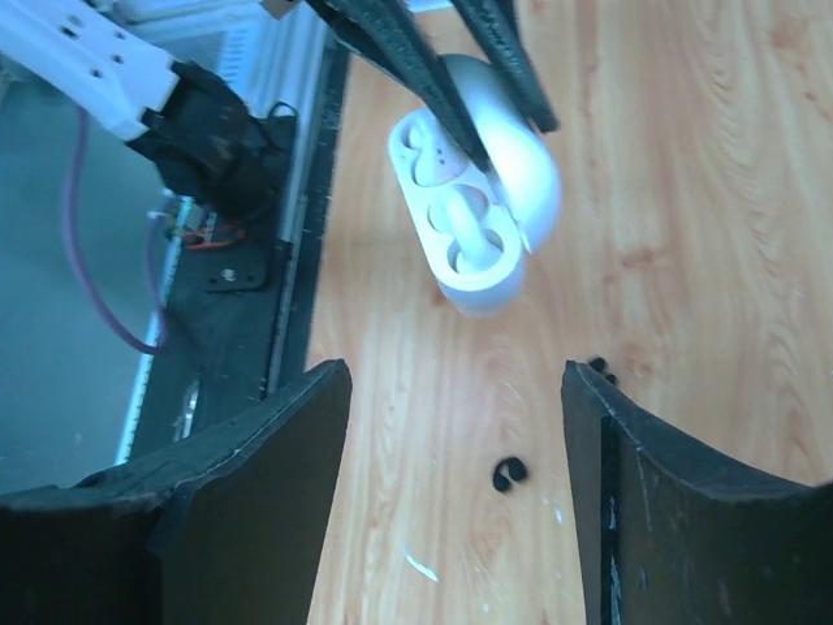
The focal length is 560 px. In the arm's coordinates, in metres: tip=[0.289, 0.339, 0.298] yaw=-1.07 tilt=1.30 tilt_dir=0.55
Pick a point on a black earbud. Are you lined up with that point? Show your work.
Black earbud: at (517, 469)
Spot straight below the gripper: (533, 491)
Gap right in the image ≈ -0.011 m
Gap up in the image ≈ 0.015 m
Image right, in the arm's axes = (cos(yaw), sin(yaw)) = (cos(-1.07), sin(-1.07)) = (0.480, -0.877)
Image up, in the arm's axes = (-sin(yaw), cos(yaw)) = (0.877, 0.480)
Move = gap right × image right + gap up × image up = -0.011 × (0.480, -0.877) + 0.015 × (0.877, 0.480) = (0.008, 0.017) m
New position = tip + move = (0.289, 0.339) + (0.008, 0.017) = (0.297, 0.356) m
Length of the move = √(0.008² + 0.017²) = 0.019 m
Lined up (within 0.02 m)? 0.019 < 0.02, so yes
